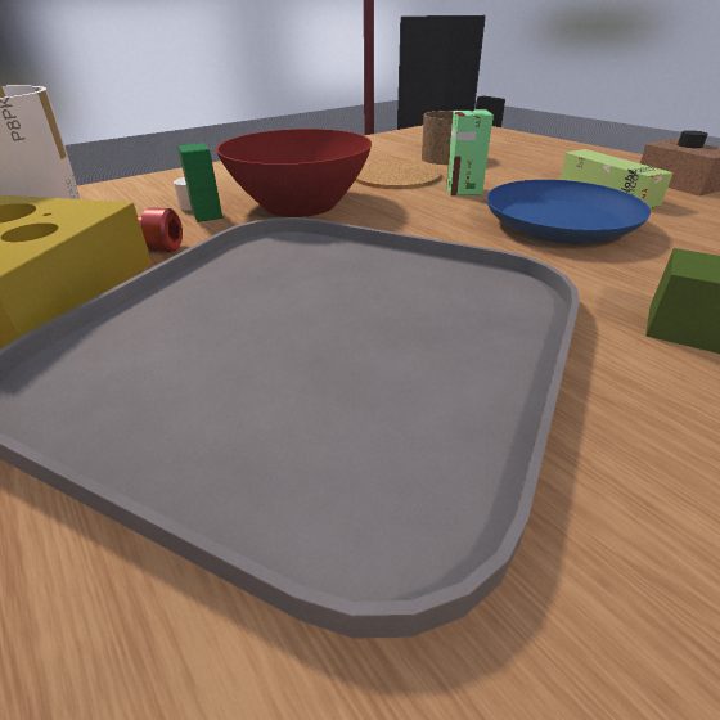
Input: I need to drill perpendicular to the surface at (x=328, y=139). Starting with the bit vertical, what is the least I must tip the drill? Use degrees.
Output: 69°
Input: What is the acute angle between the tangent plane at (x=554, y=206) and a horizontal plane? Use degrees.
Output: 1°
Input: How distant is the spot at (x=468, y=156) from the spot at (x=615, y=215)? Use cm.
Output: 13.6 cm
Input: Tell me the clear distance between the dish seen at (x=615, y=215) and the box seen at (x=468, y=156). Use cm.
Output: 3.0 cm
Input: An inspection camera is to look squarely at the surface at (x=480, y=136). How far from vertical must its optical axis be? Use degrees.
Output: 90°
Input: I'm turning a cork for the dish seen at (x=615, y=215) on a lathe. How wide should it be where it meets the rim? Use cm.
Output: 12.0 cm
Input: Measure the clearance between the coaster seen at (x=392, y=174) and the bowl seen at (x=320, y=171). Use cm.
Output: 3.7 cm
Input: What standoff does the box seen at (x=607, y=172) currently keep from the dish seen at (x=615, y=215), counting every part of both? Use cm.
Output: 2.4 cm
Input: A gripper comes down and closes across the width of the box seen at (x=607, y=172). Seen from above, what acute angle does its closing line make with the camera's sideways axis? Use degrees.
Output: 24°
